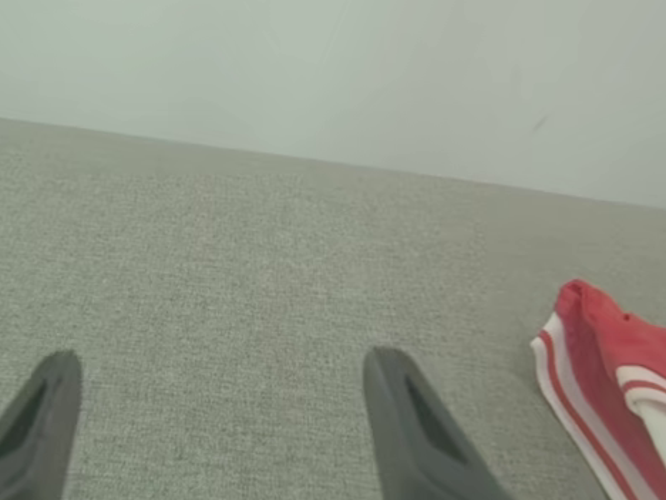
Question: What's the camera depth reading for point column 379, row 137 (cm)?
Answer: 64.0 cm

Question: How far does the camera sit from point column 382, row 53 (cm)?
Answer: 60.8 cm

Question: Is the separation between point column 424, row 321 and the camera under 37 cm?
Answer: yep

